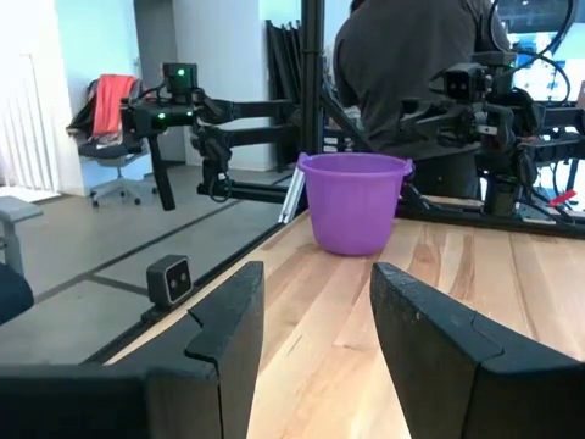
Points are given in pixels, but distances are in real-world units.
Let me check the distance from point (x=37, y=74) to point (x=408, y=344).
I get 5.301 meters.
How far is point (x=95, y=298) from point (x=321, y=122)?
roughly 2.064 meters
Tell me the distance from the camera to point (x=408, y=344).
The depth is 0.081 meters.
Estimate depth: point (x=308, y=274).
I'd say 0.526 meters.
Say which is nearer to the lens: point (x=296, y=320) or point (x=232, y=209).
I'd say point (x=296, y=320).
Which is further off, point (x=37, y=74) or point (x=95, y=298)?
Point (x=37, y=74) is deeper.
